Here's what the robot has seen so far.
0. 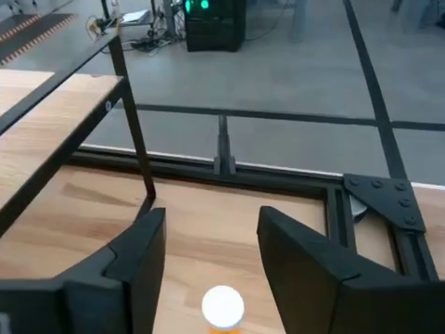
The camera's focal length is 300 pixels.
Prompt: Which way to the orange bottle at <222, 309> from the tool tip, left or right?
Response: right

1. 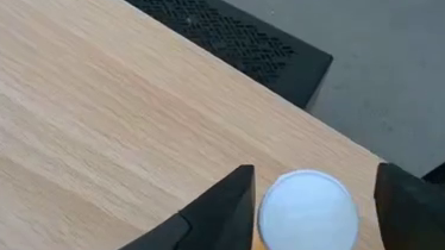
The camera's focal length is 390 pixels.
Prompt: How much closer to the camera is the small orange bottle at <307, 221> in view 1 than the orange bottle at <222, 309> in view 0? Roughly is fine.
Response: 9 centimetres

